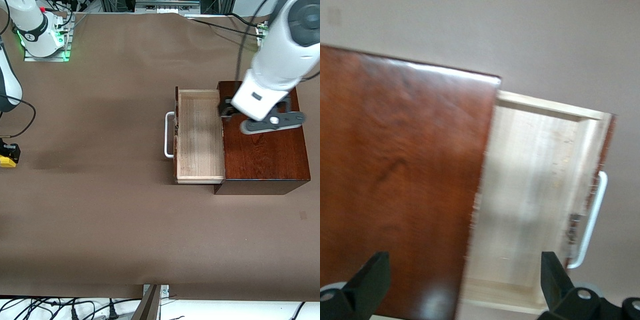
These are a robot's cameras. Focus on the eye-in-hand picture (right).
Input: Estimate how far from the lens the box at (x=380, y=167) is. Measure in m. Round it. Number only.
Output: 0.31
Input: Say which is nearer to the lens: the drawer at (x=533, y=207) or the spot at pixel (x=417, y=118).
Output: spot at pixel (x=417, y=118)
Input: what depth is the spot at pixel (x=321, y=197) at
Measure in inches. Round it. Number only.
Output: 13
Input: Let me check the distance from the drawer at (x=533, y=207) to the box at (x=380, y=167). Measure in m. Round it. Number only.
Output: 0.24
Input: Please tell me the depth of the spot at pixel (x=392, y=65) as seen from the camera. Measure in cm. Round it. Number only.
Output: 29
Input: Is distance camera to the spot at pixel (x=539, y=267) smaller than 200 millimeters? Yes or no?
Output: no
